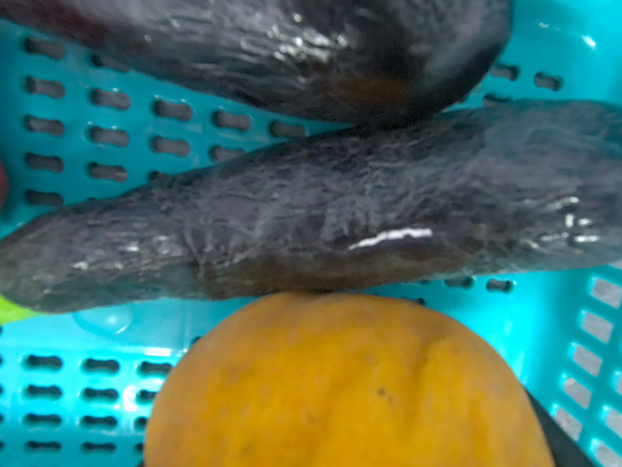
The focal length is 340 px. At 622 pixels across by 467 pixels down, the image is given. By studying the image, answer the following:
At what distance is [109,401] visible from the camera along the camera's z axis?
0.118 meters

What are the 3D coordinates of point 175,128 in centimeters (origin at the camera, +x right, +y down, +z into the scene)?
(-3.6, -2.7, 9.6)

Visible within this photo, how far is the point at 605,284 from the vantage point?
3.60 inches

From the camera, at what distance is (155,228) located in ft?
0.248

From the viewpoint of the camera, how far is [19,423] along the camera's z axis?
0.118 meters

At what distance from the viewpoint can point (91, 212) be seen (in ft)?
0.257

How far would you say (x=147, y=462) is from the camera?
68 mm

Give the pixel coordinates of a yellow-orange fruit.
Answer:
(350,407)

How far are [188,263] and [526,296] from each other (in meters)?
0.105

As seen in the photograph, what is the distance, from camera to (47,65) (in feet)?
0.301

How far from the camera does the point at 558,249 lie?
0.204 feet

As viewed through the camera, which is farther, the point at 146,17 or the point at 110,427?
the point at 110,427

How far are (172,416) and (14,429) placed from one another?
83 millimetres

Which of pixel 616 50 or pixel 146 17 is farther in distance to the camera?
pixel 616 50

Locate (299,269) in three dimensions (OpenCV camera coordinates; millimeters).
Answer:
(-2, 7, 74)

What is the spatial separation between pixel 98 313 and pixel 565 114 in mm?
130

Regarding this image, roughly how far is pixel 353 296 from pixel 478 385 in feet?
0.097

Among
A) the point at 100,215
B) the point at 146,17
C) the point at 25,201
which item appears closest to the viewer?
the point at 146,17
